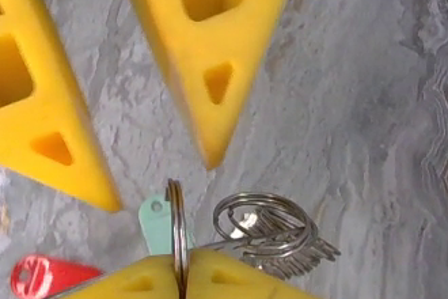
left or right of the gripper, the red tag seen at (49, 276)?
left
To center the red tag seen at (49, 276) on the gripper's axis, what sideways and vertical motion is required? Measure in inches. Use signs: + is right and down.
[-2.5, 5.0]
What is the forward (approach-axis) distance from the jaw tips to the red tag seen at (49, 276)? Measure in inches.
4.9
